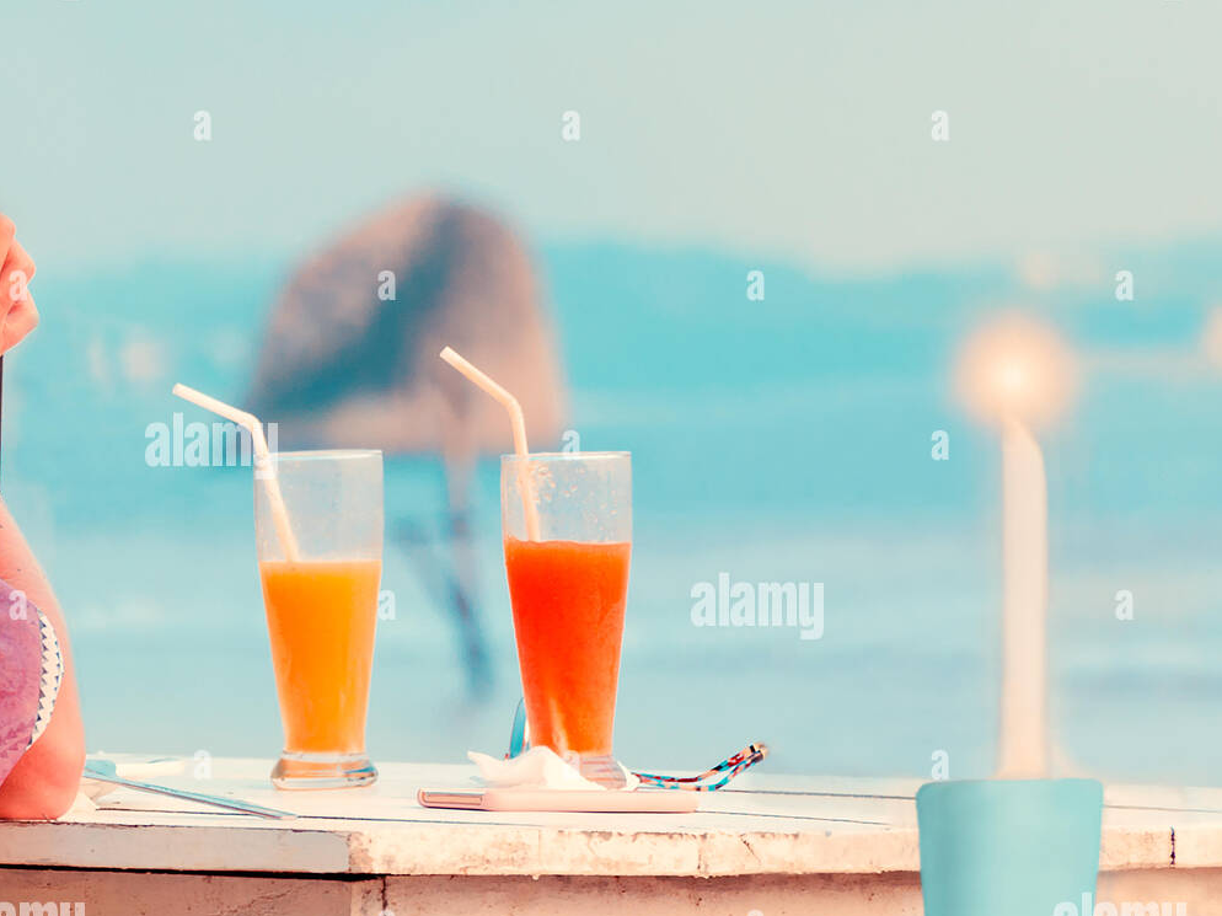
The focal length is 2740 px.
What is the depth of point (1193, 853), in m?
1.39
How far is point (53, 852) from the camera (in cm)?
136.7
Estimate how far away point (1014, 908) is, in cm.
86.2
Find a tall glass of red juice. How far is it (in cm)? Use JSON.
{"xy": [569, 596], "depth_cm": 149.3}
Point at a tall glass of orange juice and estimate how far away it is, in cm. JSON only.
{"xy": [321, 609], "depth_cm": 151.6}
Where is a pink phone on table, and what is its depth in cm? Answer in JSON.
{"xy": [566, 799], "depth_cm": 139.8}
